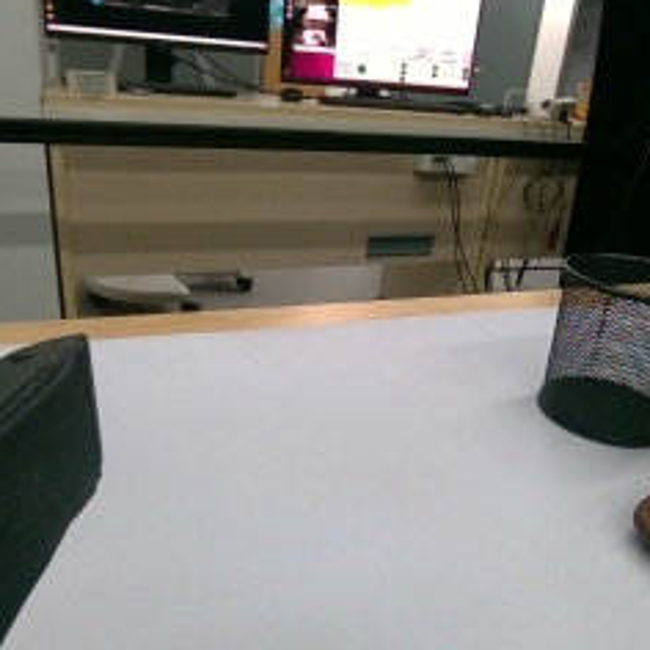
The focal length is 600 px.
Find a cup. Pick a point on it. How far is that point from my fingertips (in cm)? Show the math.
Where the fingertips would meet: at (370, 353), depth ~ 11.2 cm
Cup: at (637, 301), depth ~ 32.9 cm
Forward = object depth - fingertip depth = 32.9 - 11.2 = 21.7 cm
Right of the fingertips ~ 16.9 cm
Down from the fingertips ~ -1.6 cm
Total distance = sqrt(forward**2 + right**2 + down**2) = sqrt(21.7**2 + 16.9**2 + (-1.6)**2) = 27.6 cm
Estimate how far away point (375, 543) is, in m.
0.27
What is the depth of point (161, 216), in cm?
146.8
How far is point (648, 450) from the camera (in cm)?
35.9
